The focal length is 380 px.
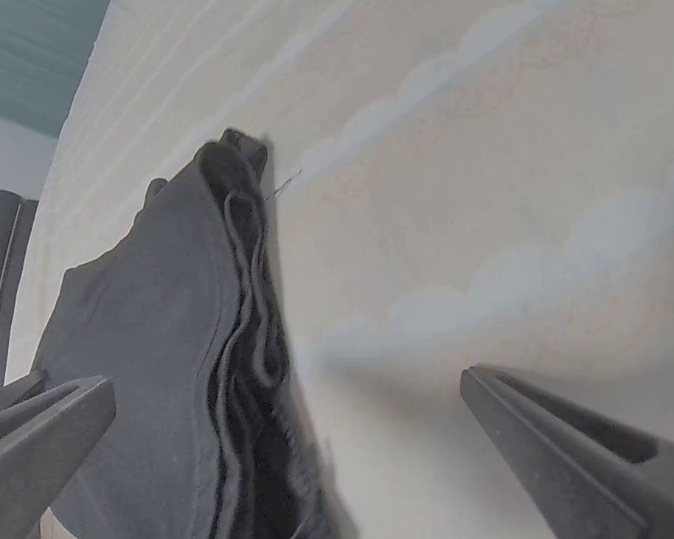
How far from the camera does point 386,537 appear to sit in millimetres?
106

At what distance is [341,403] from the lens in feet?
0.411

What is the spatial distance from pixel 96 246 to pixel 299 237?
27.8 centimetres

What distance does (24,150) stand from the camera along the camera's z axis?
1765 millimetres

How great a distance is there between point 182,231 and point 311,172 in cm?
7.8

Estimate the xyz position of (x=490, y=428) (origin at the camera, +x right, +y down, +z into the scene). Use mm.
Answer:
(36, 38, 87)

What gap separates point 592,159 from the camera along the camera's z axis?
0.286 feet

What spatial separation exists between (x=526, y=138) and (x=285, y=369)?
0.362 ft

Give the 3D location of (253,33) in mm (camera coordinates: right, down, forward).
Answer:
(-51, -149, 208)

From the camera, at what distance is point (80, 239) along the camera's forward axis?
1.224 feet

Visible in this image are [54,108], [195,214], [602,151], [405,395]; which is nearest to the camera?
[602,151]

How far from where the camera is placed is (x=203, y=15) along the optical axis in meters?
0.278

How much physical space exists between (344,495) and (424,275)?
0.242ft

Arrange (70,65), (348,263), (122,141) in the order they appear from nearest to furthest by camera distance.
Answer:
(348,263), (122,141), (70,65)

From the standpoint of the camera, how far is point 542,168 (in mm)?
96

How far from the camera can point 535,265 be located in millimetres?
95

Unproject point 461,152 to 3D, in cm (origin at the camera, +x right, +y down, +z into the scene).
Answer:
(3.9, -3.4, 11.2)

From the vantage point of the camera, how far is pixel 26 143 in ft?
5.822

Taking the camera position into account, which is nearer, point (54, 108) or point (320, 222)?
point (320, 222)

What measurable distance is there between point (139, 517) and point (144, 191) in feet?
0.728

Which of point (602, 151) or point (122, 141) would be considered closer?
point (602, 151)

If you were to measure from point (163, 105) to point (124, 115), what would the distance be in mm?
127

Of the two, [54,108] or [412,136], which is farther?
[54,108]
